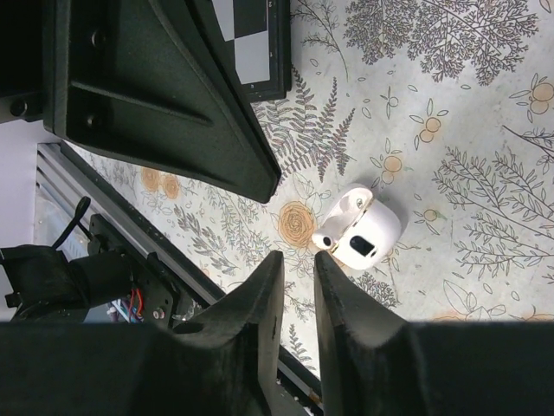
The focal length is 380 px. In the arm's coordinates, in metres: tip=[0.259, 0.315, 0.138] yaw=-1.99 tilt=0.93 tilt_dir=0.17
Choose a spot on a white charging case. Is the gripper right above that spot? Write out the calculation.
White charging case: at (362, 225)
Spot straight below the gripper: (418, 215)
Gap right in the image ≈ -0.028 m
Gap up in the image ≈ -0.006 m
Image right, in the arm's axes = (cos(yaw), sin(yaw)) = (cos(-1.99), sin(-1.99)) = (-0.407, -0.913)
Image up, in the arm's axes = (-sin(yaw), cos(yaw)) = (0.913, -0.407)
Move = gap right * image right + gap up * image up = -0.028 * (-0.407, -0.913) + (-0.006) * (0.913, -0.407) = (0.006, 0.028) m
Target = tip + move = (0.259, 0.315) + (0.006, 0.028) = (0.265, 0.343) m
Distance to move = sqrt(0.006^2 + 0.028^2) = 0.029 m
Lined up (within 0.02 m)? 0.029 >= 0.02, so no
